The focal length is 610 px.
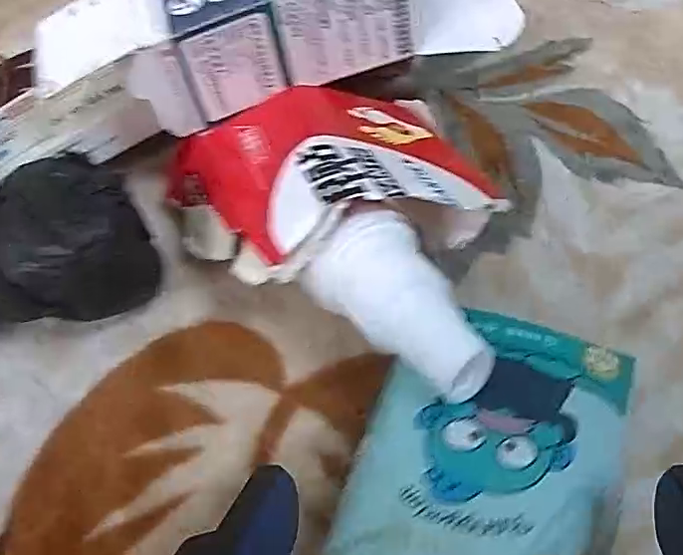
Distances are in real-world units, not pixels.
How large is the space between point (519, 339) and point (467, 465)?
31 millimetres

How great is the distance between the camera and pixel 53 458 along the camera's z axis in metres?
0.131

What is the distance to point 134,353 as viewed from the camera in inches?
5.97

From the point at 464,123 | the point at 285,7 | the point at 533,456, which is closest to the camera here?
the point at 533,456

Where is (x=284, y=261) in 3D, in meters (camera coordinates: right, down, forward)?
(-0.014, -0.004, 0.145)

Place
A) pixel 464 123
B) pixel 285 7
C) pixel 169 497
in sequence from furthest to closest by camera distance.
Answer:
1. pixel 464 123
2. pixel 285 7
3. pixel 169 497

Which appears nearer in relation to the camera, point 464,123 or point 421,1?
point 421,1

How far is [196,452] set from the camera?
135 mm

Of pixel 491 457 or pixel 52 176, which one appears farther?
pixel 52 176

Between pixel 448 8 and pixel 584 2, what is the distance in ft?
0.530

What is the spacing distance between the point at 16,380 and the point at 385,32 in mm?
137

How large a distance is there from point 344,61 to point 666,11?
251mm

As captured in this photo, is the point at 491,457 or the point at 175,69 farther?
the point at 175,69

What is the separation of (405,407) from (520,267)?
0.256 feet

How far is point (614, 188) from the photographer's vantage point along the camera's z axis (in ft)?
0.662

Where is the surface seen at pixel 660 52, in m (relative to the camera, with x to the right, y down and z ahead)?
(0.158, -0.120, 0.270)

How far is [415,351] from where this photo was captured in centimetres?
11.9

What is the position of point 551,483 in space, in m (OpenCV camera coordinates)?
(0.036, 0.036, 0.098)

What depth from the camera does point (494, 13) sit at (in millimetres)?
186

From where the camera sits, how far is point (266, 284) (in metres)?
0.168

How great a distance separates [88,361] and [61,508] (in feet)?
0.130

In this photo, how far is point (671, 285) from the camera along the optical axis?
0.570ft

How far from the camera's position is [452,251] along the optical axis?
17.9 cm
